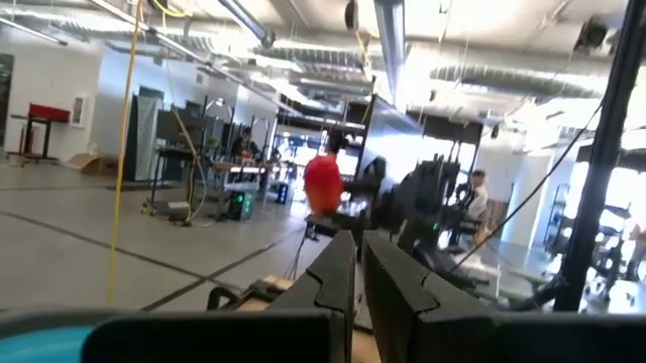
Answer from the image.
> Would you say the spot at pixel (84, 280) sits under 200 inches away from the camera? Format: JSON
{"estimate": true}
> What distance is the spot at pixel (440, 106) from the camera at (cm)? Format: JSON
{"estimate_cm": 542.4}
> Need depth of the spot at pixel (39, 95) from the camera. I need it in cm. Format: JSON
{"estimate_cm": 567.5}
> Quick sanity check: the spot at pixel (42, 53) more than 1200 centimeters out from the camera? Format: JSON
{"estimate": false}
